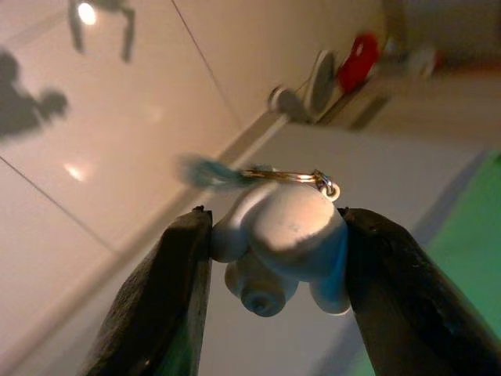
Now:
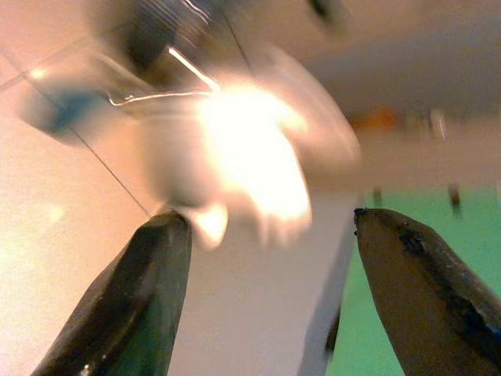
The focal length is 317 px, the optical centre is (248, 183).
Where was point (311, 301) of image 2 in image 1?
hidden
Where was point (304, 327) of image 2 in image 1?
hidden
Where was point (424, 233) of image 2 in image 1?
on the gripper
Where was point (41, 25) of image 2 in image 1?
out of view
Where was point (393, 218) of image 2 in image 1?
on the gripper
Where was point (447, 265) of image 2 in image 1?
on the gripper
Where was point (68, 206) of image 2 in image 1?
[172, 103]
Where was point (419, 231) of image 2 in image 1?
on the gripper
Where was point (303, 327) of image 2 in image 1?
hidden
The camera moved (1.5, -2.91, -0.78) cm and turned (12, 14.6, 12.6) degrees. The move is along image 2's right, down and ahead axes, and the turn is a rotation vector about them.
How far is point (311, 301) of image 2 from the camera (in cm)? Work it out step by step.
Match in image 1: hidden, so can't triangulate
Depth ≈ 59.8 cm
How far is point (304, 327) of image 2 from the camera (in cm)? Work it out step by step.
Match in image 1: hidden, so can't triangulate
Depth ≈ 56.4 cm
